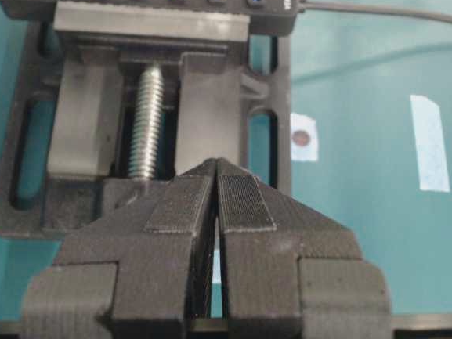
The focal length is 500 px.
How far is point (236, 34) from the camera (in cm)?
25.5
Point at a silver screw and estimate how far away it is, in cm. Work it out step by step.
Location: (145, 131)
Endpoints: (135, 120), (160, 123)
Span in the image = √((160 - 135)² + (123 - 120)²) = 25 px
Actual span ≈ 1.2 cm
Distance = focal length · actual span / span in the image = 500 · 1.2 / 25 = 24.0 cm
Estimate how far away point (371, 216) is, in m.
0.280
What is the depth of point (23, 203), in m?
0.267
